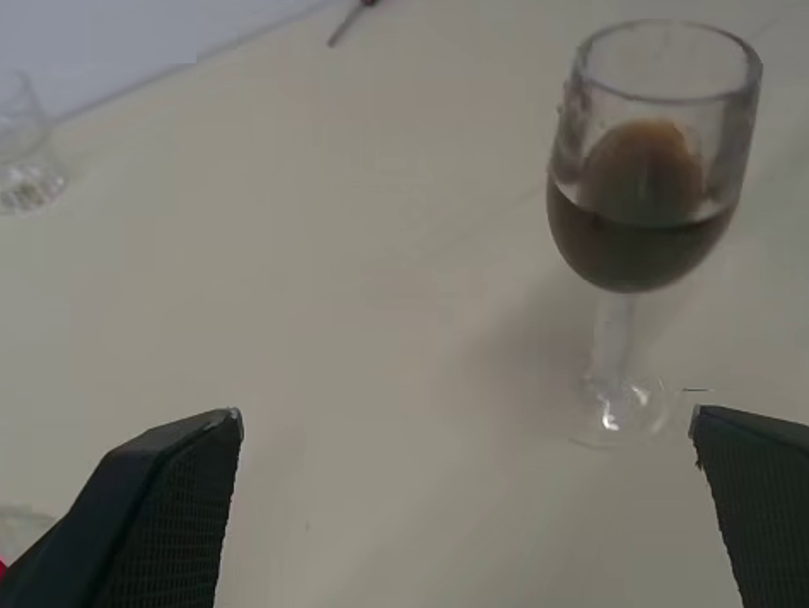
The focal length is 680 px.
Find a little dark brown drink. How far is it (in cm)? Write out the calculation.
Location: (637, 234)
Endpoints: (569, 262), (699, 162)
Size in pixels = √((699 − 569)² + (262 − 162)²) = 164 px
Physical size ≈ 5.8 cm
Distance from the camera = focal length × physical size ÷ size in pixels = 680 × 5.8 ÷ 164 = 24.0 cm
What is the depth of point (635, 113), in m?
0.212
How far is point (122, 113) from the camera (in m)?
0.573
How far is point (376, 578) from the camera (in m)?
0.289
